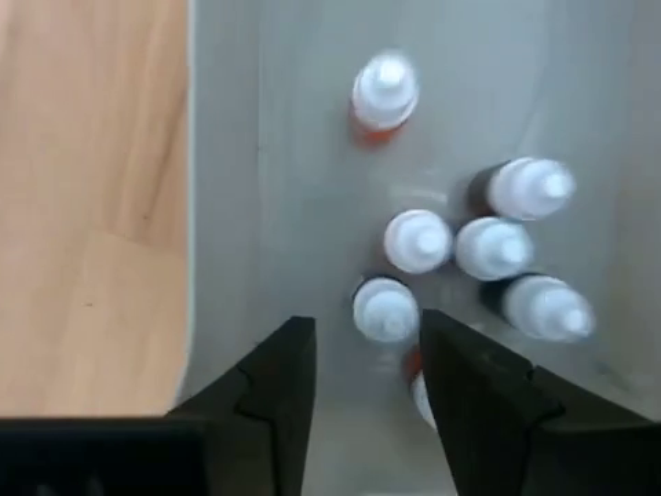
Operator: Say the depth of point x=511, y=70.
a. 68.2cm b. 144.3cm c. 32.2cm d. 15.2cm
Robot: d
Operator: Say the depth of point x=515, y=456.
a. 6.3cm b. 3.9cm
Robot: a
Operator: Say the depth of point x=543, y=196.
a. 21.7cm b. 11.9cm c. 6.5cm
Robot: b
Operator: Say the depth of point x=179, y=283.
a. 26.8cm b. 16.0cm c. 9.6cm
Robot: b
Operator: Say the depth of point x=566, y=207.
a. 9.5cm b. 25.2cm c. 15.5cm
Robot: c
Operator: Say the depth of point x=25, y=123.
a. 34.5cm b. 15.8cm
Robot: b
